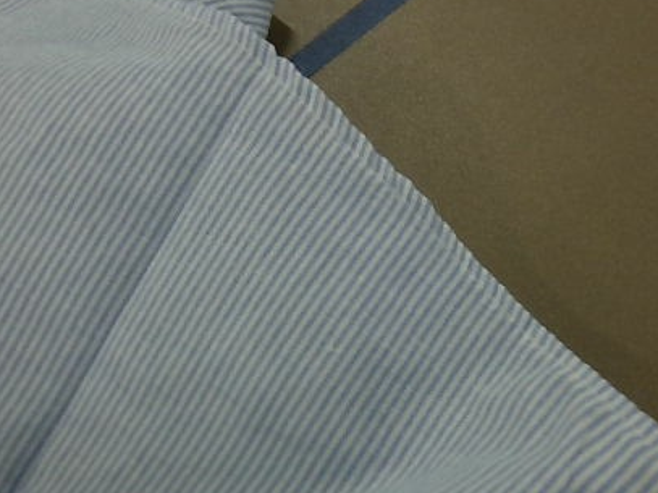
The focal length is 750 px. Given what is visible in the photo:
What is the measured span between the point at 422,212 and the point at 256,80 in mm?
53

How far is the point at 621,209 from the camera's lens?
0.179m

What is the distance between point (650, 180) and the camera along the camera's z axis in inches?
7.09

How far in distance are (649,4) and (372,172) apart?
3.67 inches

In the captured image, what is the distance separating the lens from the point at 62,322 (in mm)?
179

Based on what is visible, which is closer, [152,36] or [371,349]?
[371,349]

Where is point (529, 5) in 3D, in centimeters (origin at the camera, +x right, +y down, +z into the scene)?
(5.6, -6.7, 20.8)

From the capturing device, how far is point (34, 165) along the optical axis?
0.190 m

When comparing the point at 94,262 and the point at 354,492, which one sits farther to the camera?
the point at 94,262

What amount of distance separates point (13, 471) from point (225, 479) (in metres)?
0.054

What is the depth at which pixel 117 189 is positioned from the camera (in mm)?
184

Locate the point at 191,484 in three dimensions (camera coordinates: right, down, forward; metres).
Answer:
(-0.030, 0.052, 0.164)

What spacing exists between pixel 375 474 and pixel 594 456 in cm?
4.5

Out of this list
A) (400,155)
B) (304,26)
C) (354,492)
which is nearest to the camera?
(354,492)

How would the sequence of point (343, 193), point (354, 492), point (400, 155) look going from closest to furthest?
point (354, 492), point (343, 193), point (400, 155)

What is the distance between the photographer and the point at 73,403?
177 millimetres

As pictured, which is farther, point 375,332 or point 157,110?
point 157,110

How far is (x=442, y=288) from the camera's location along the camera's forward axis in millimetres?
163

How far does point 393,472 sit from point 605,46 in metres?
0.125

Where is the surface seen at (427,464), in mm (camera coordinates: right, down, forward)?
(20, 45, 151)

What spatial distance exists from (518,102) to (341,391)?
0.092m

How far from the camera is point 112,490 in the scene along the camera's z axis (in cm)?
16.9

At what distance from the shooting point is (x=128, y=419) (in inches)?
6.75
